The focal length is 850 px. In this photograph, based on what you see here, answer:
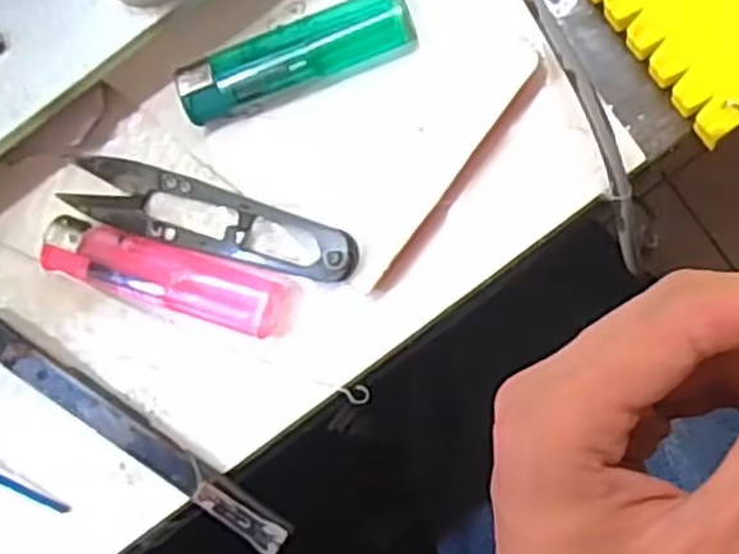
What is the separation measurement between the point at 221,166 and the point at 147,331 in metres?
0.060

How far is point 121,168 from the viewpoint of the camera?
31.2 centimetres

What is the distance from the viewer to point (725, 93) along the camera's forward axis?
0.240 metres

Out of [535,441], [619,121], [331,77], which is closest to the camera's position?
[535,441]

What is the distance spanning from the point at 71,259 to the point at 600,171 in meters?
0.173

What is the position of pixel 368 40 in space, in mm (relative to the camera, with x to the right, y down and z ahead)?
(2, -75, 283)

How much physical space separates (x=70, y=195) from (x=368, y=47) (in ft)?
0.367

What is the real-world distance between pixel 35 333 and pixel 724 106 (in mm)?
238

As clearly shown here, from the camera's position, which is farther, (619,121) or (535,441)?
(619,121)

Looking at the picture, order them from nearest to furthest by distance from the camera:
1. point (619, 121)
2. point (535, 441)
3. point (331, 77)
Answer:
point (535, 441)
point (619, 121)
point (331, 77)

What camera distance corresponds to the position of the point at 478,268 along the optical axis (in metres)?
0.278

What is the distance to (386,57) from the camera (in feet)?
0.941

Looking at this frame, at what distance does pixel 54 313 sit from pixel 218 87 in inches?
3.82

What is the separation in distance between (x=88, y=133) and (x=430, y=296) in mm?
127

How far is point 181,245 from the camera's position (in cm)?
30.2

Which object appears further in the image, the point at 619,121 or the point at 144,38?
the point at 144,38

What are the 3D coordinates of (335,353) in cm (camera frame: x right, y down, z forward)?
(-0.9, 2.6, 29.0)

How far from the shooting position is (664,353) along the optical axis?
6.78 inches

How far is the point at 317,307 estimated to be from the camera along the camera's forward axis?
29.2cm

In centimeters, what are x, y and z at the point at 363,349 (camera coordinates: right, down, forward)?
(0.0, 2.4, 28.7)

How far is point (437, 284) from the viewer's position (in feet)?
0.918

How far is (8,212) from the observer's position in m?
0.329

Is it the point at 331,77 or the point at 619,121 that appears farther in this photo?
the point at 331,77
